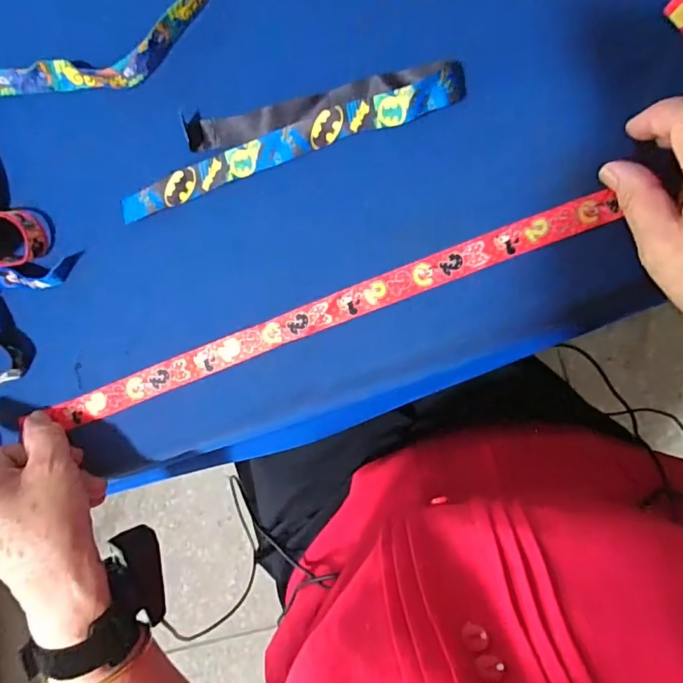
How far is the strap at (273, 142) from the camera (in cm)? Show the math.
Opposite edges: (121, 204), (465, 79)
Real size ~ 23.5 cm
Apparent size = sqrt((465 - 121)**2 + (204 - 79)**2) = 366 px
Focal length ~ 510 px
Distance from the camera = focal length * real size / apparent size = 510 * 23.5 / 366 = 32.7 cm
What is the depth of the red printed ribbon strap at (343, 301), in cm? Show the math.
Opposite edges: (57, 417), (614, 203)
Real size ~ 40.6 cm
Apparent size = sqrt((614 - 57)**2 + (417 - 203)**2) = 597 px
Distance from the camera = focal length * real size / apparent size = 510 * 40.6 / 597 = 34.7 cm
